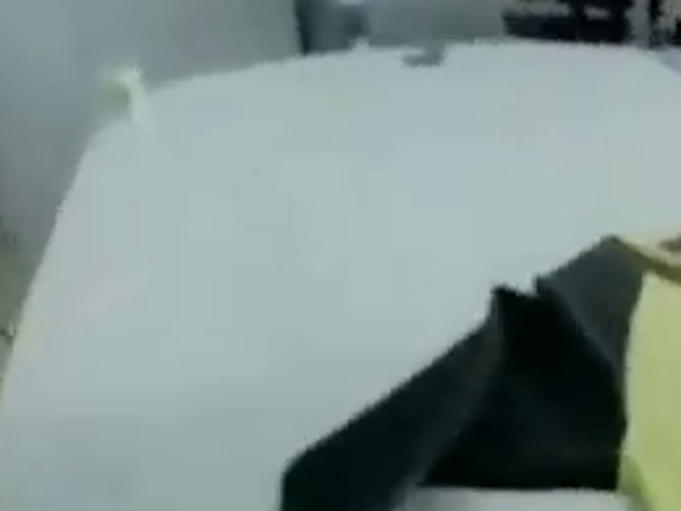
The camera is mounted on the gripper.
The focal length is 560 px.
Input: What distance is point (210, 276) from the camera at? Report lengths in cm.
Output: 22.5 cm
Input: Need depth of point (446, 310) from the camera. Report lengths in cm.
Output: 23.1 cm
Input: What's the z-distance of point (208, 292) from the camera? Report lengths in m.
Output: 0.218 m
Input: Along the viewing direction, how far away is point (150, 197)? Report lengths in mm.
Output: 269 mm
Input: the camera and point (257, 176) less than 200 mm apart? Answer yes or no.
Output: no
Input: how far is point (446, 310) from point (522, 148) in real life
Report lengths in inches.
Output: 8.7 in
